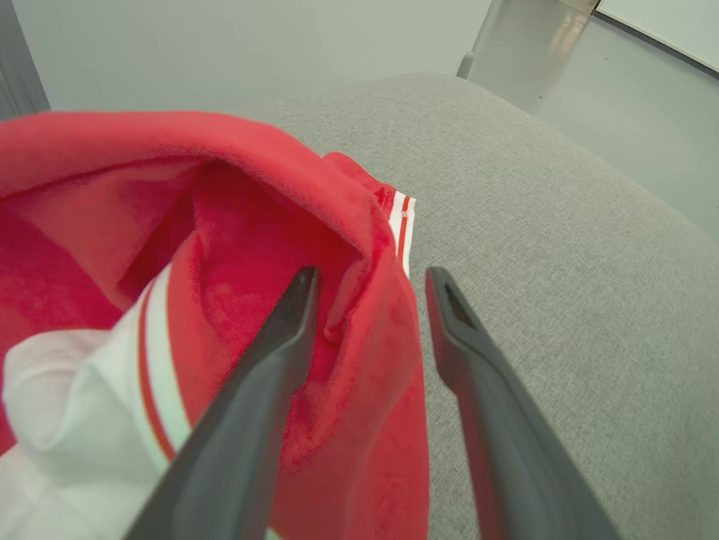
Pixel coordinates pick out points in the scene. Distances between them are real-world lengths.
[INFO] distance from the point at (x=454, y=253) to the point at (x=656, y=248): 23.7 cm
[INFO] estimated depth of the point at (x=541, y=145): 43.2 cm
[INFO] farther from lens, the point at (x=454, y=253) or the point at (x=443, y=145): the point at (x=443, y=145)
